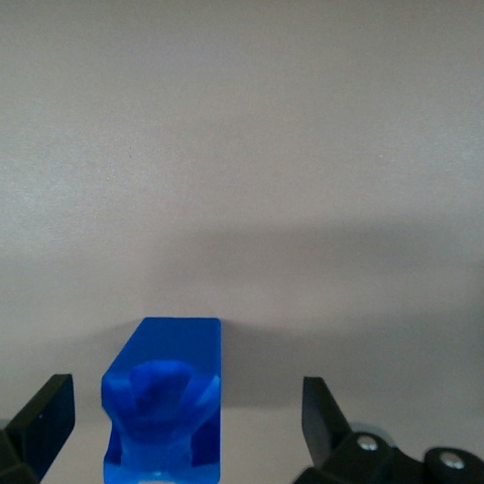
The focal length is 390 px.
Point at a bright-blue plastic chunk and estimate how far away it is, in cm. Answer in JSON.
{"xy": [161, 383], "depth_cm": 14.8}
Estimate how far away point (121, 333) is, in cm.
22.2
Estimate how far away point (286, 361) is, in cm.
22.3
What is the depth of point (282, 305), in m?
0.220
